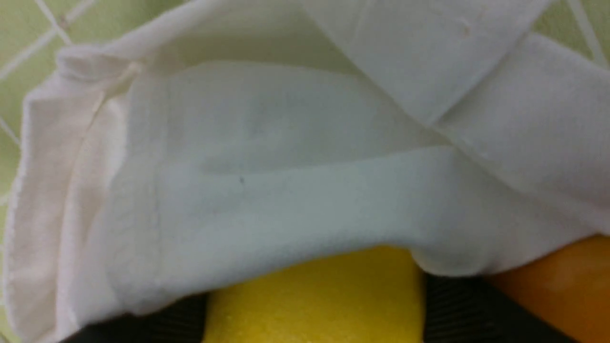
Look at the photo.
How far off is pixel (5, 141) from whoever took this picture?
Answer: The depth is 165 mm.
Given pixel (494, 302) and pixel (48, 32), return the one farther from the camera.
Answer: That's pixel (48, 32).
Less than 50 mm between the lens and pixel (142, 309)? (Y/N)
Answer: N
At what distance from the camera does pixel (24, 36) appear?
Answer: Close to 149 mm.
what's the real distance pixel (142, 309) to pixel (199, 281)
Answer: Just about 12 mm.
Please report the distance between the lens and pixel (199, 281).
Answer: About 84 mm from the camera.
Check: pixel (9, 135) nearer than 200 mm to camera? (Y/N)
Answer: Y
